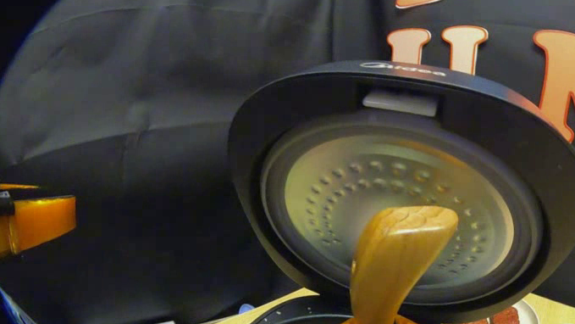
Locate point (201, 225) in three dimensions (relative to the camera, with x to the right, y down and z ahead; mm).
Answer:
(-313, 230, 891)

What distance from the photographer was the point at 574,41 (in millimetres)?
264

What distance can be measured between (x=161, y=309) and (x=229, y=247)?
387 mm

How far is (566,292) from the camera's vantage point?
0.299m

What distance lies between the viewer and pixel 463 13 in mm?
460

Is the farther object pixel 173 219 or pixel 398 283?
pixel 173 219

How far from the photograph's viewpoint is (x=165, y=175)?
78.9 cm

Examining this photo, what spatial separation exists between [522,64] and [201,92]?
882 mm

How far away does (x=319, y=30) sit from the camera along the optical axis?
843 mm

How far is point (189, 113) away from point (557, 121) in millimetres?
977

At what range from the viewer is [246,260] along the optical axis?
1032 millimetres

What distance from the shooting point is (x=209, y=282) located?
2.953ft

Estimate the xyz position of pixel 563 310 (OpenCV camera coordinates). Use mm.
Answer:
(565, 359, 259)

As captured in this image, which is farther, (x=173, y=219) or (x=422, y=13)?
(x=173, y=219)

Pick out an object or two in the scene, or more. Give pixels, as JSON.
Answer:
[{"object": "open lid", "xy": [407, 189]}, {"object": "wooden spoon", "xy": [394, 265]}]

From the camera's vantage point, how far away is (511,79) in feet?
1.338

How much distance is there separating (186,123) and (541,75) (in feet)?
3.115

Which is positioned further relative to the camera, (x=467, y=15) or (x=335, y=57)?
(x=335, y=57)
